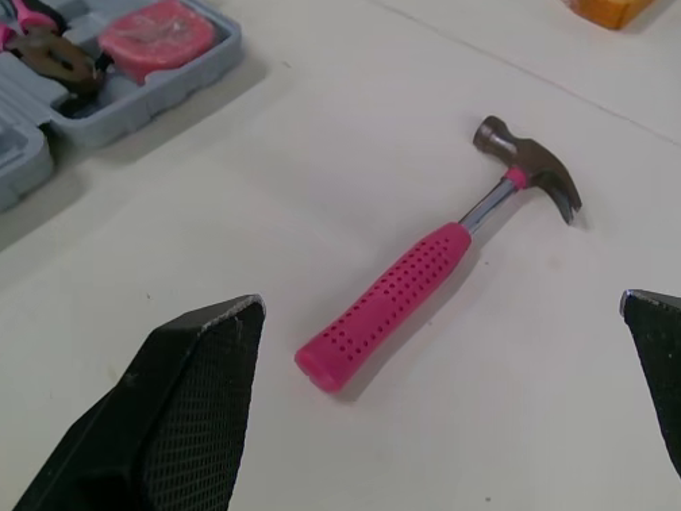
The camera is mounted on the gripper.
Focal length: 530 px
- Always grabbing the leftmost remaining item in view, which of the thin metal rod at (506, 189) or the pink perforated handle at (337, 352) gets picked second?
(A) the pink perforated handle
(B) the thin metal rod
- B
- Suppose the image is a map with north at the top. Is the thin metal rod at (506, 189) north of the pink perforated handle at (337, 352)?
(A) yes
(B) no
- A
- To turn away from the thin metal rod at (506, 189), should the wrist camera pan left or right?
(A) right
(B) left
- B
